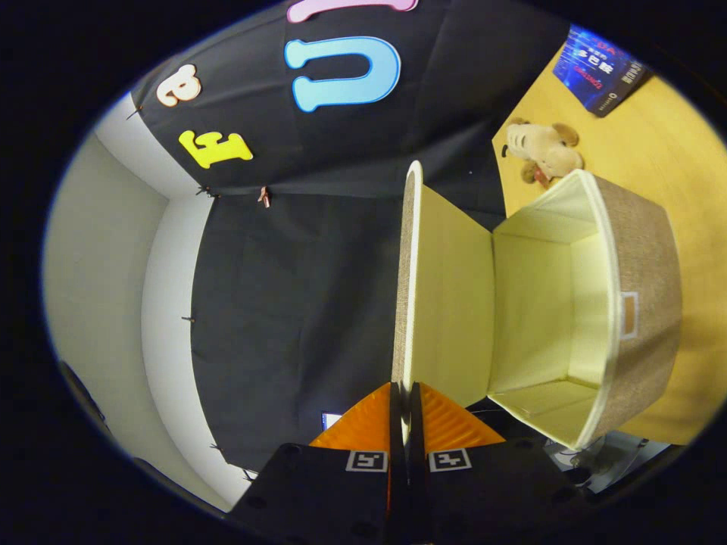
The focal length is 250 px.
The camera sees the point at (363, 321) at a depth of 99 centimetres.
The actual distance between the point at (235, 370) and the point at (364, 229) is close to 101 centimetres.
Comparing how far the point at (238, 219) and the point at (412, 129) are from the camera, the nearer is the point at (412, 129).
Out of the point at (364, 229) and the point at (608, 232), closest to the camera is the point at (608, 232).
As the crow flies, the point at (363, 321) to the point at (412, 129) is 86 centimetres.
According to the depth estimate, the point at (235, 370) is 104 centimetres from the camera.
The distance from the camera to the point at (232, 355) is 106 centimetres.
